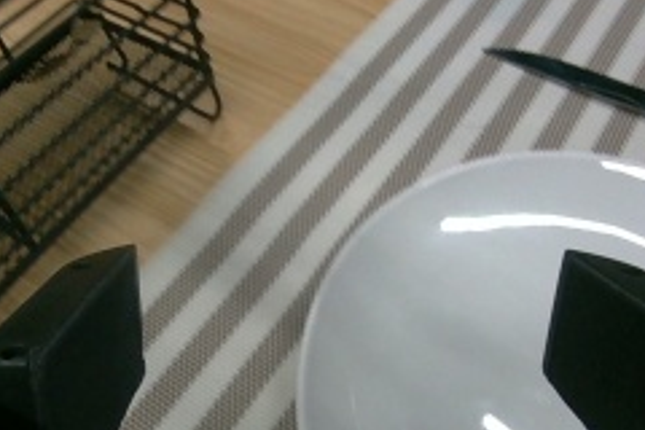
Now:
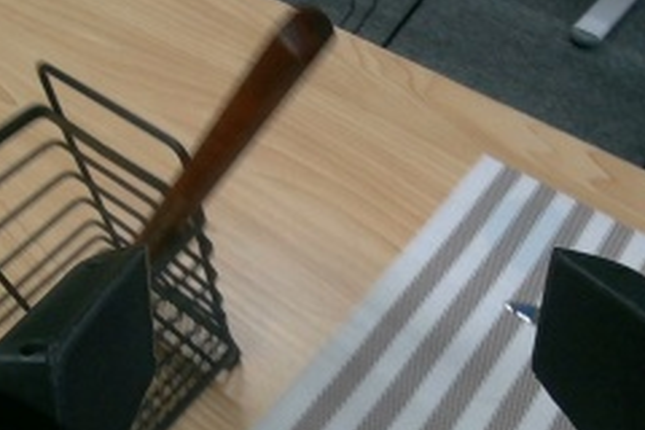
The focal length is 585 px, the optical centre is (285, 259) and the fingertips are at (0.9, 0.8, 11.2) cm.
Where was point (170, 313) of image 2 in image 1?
[138, 56]
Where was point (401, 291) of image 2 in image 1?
[379, 48]
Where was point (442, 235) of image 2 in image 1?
[417, 1]
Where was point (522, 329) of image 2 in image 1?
[502, 69]
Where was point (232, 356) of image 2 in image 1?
[212, 102]
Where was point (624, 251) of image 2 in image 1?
[599, 4]
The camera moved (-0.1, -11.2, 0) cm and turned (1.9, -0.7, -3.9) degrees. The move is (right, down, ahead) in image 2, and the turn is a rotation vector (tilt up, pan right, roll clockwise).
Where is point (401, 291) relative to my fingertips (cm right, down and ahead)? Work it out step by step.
In image 1: (379, 48)
Lens distortion: small
With the camera's turn undone = (379, 48) rotated by (-1.9, 0.7, 3.9) degrees = (399, 76)
Shift in y = 76 - 291 = -215 px
Pixels from centre = 76 - 259 = -183 px
Depth = (focal length × move down - pixels from centre × move ahead) / shift = (585 × (-11.2) - (-183) × 0) / (-215) = (-6552 - 0) / (-215) = -6552 / (-215) = 30.5 cm
Right of the camera = (x - centre x) × depth / focal length = (401 - 285) × 30.5 / 585 = 6.0 cm
Down from the camera = (y - centre y) × depth / focal length = (291 - 259) × 30.5 / 585 = 1.7 cm
Offset = (right, down, depth) - fingertips = (6.0, 1.7, 30.5) - (0.9, 0.8, 11.2) = (5.1, 0.9, 19.3) cm
Between the fingers? no
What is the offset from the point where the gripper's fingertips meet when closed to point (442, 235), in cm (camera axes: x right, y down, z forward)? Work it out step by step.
In image 1: (417, 1)
Lens distortion: small
With the camera's turn undone = (417, 1) rotated by (-1.9, 0.7, 3.9) degrees = (439, 33)
Shift in y = 33 - 235 = -202 px
Pixels from centre = 33 - 259 = -226 px
Depth = (focal length × move down - pixels from centre × move ahead) / shift = (585 × (-11.2) - (-226) × 0) / (-202) = (-6552 - 0) / (-202) = -6552 / (-202) = 32.4 cm
Right of the camera = (x - centre x) × depth / focal length = (442 - 285) × 32.4 / 585 = 8.7 cm
Down from the camera = (y - centre y) × depth / focal length = (235 - 259) × 32.4 / 585 = -1.3 cm
Offset = (right, down, depth) - fingertips = (8.7, -1.3, 32.4) - (0.9, 0.8, 11.2) = (7.8, -2.1, 21.2) cm
Between the fingers? no
